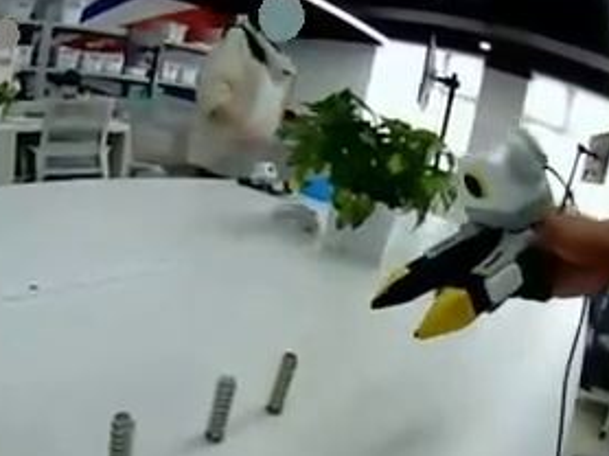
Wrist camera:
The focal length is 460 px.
Question: How far off is the spot at pixel x=42, y=112 from whoever took this picture?
Answer: Its depth is about 294.2 centimetres.

Question: Less than 1000 centimetres between the lens and the spot at pixel x=198, y=33? Answer yes or no.
Answer: Yes

Question: Where along the depth axis is the spot at pixel x=577, y=367, counting from the camera?
Answer: Approximately 76.1 centimetres.

Question: Guess how far the spot at pixel x=121, y=397 is from the lens.
Answer: Close to 34.7 centimetres.

Question: So how far away from us is the spot at pixel x=483, y=308 in this picture?
Answer: The depth is 35.5 centimetres.

